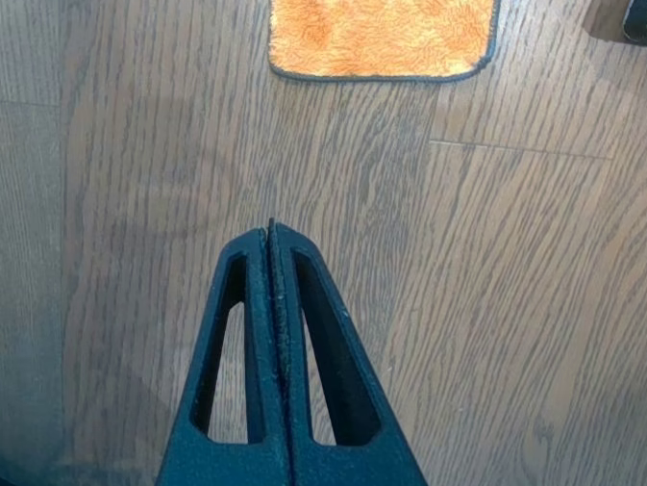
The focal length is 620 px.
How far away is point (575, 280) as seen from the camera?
0.490 metres

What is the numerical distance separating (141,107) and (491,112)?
0.768 feet

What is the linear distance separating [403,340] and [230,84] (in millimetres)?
231

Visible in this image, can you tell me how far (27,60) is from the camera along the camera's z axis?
1.274ft

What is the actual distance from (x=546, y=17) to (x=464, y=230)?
0.474ft

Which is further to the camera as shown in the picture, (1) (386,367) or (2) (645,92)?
(1) (386,367)

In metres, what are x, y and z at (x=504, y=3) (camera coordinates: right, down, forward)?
(0.110, -0.150, 0.416)

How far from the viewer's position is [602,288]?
49.4cm

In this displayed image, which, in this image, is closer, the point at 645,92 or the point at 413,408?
the point at 645,92

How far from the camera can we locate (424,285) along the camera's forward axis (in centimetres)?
47.5

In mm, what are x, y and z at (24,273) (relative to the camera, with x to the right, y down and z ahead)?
(-226, 22, 437)

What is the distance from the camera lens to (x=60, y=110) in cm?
40.1

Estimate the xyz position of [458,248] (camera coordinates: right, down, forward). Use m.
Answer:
(0.093, 0.004, 0.468)

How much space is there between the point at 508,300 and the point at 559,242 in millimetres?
55

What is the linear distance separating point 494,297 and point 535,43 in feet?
0.582

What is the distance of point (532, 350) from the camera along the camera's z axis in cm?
50.5

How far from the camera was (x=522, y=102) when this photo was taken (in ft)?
1.440

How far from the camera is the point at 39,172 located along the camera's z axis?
16.28 inches

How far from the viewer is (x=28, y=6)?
378mm

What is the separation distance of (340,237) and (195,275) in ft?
0.360

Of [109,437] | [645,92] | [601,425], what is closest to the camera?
[645,92]

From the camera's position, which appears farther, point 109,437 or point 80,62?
point 109,437

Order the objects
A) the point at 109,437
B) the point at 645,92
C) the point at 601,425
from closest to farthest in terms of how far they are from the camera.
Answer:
the point at 645,92, the point at 109,437, the point at 601,425
